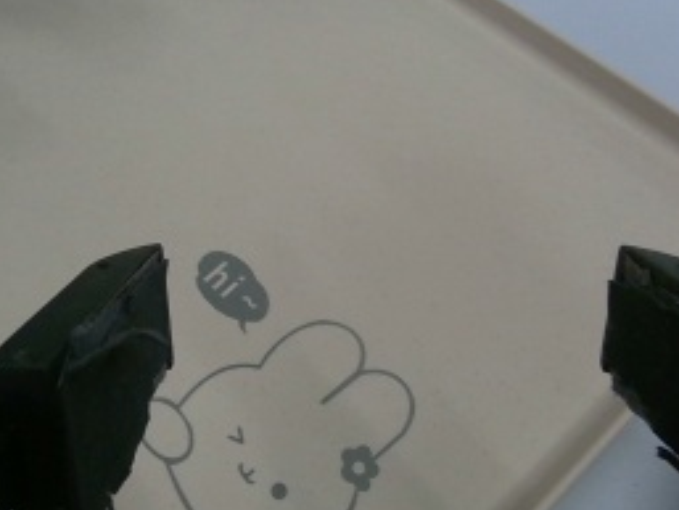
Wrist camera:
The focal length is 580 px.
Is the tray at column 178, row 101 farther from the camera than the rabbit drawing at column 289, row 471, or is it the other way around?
The tray.
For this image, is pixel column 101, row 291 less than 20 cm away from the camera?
Yes.
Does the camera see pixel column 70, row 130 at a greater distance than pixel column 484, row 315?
Yes.
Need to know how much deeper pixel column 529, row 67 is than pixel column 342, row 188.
3.6 cm.
